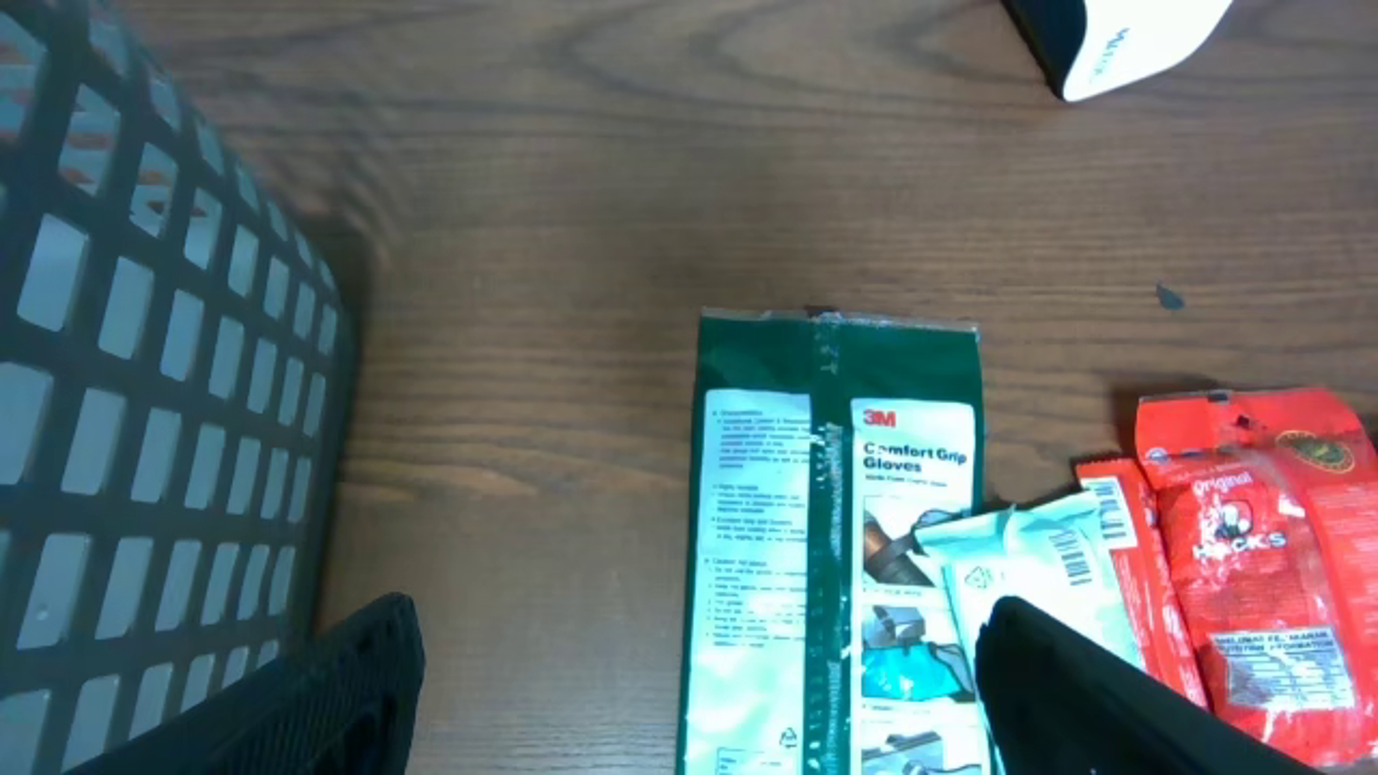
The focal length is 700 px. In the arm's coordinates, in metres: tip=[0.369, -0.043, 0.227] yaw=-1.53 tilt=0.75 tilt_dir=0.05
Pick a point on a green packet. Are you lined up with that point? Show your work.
Green packet: at (840, 418)
Going straight down, the gripper lands at: (691, 608)
Gap right in the picture ~ 0.070 m
Gap up in the picture ~ 0.087 m
Picture right, in the arm's axes = (cos(yaw), sin(yaw)) = (cos(-1.53), sin(-1.53)) = (0.041, -0.999)
Picture up, in the arm's axes = (-sin(yaw), cos(yaw)) = (0.999, 0.041)
Move = gap right * picture right + gap up * picture up = 0.070 * (0.041, -0.999) + 0.087 * (0.999, 0.041) = (0.090, -0.066) m
Goal = tip + move = (0.369, -0.043) + (0.090, -0.066) = (0.459, -0.109) m
Length of the move = sqrt(0.090**2 + (-0.066)**2) = 0.112 m
Lined up (within 0.02 m)? 0.112 >= 0.02, so no
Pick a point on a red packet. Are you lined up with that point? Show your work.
Red packet: at (1112, 476)
Going straight down, the gripper lands at: (691, 608)
Gap right in the picture ~ 0.195 m
Gap up in the picture ~ 0.060 m
Picture right, in the arm's axes = (cos(yaw), sin(yaw)) = (cos(-1.53), sin(-1.53)) = (0.041, -0.999)
Picture up, in the arm's axes = (-sin(yaw), cos(yaw)) = (0.999, 0.041)
Move = gap right * picture right + gap up * picture up = 0.195 * (0.041, -0.999) + 0.060 * (0.999, 0.041) = (0.068, -0.192) m
Goal = tip + move = (0.369, -0.043) + (0.068, -0.192) = (0.437, -0.235) m
Length of the move = sqrt(0.068**2 + (-0.192)**2) = 0.204 m
Lined up (within 0.02 m)? 0.204 >= 0.02, so no
